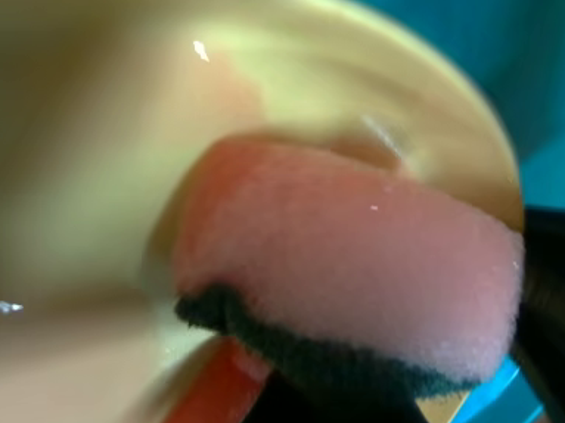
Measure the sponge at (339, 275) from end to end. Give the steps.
Actual span ≈ 5.0 cm
Edges: (180, 223), (511, 333)
Span in the image = √((511 − 180)² + (333 − 223)²) = 349 px
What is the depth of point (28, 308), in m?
0.068
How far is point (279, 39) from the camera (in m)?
0.070
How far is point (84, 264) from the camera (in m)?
0.069
